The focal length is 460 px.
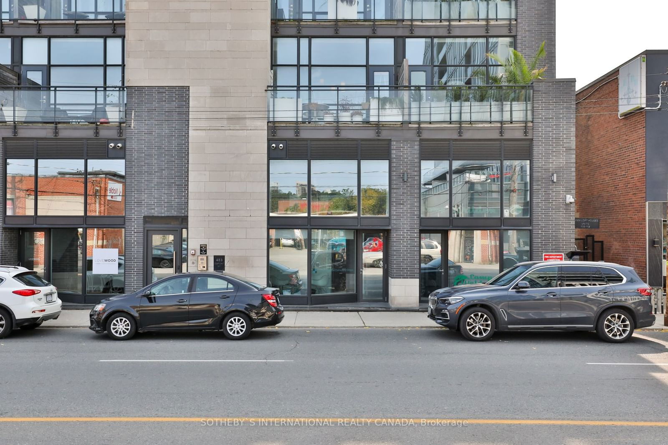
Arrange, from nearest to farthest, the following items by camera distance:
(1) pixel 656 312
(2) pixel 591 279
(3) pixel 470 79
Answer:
1. (2) pixel 591 279
2. (1) pixel 656 312
3. (3) pixel 470 79

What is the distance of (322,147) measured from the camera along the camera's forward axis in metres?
14.9

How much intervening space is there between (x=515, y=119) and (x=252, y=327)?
34.8ft

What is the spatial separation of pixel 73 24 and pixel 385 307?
14040 mm

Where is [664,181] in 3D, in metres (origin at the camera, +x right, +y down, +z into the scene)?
(10.60, -1.31, 14.91)

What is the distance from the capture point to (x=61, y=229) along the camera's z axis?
50.2 feet

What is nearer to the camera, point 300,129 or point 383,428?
point 383,428

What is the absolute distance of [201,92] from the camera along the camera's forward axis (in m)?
14.9

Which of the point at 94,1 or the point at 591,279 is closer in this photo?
the point at 591,279

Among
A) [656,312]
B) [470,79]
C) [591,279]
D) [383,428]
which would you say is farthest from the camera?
[470,79]

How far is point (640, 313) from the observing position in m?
10.0

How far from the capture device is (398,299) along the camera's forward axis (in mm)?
14672

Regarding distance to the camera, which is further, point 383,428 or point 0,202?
point 0,202

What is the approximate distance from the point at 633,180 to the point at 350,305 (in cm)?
1046

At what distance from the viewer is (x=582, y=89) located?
1881 cm

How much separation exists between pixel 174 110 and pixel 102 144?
2.58 m

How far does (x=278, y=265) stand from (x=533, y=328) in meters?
7.92

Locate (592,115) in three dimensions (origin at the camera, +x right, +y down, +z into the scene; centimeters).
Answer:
(1012, -420, 1817)

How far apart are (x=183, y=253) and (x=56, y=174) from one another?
15.8 ft

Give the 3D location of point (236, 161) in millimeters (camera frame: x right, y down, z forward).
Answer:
(-3114, -1947, 14820)

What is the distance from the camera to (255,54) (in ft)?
48.7

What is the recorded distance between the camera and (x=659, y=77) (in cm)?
1491

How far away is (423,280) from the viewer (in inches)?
608
